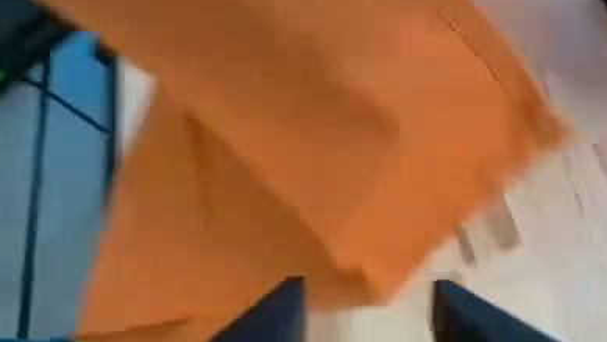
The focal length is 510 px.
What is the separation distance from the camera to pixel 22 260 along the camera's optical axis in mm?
1935

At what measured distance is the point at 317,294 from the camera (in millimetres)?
278

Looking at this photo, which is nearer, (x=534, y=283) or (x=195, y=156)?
(x=534, y=283)

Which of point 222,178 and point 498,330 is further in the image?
point 222,178

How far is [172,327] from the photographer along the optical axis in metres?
0.315

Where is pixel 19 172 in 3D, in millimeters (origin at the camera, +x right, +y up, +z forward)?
(-1223, -11, 2228)

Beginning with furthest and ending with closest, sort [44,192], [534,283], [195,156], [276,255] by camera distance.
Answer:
[44,192]
[195,156]
[276,255]
[534,283]

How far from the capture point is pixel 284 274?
0.295 metres

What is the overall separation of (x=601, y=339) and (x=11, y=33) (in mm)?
656

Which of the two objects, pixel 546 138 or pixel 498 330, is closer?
pixel 498 330

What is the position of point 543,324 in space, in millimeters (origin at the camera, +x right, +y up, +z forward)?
(104, -66, 209)

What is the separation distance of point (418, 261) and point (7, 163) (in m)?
2.503

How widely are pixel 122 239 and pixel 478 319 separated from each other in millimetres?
312

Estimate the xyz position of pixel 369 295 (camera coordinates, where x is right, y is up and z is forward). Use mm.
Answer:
(35, -66, 260)

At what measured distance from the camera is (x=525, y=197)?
23.5 cm

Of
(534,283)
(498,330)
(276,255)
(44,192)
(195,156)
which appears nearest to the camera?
(498,330)

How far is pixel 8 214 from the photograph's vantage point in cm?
213.4

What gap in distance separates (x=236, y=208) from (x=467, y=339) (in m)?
0.258

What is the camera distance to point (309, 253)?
0.290m

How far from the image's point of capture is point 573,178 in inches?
8.91

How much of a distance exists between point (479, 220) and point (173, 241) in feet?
0.651

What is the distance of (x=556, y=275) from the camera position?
21.4cm

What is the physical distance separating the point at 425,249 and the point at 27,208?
216.4 centimetres
